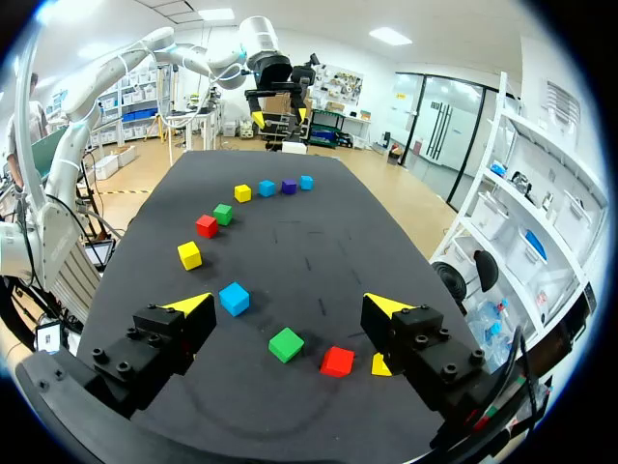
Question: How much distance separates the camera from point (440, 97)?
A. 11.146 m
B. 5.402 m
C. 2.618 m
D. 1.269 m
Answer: C.

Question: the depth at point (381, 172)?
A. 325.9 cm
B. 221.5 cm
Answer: A.

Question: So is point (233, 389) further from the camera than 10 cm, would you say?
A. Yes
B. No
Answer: A.

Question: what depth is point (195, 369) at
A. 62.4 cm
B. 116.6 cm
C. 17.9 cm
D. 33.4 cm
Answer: C.

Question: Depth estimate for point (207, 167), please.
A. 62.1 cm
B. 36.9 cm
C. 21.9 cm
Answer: A.

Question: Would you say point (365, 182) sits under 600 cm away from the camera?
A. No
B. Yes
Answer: B.

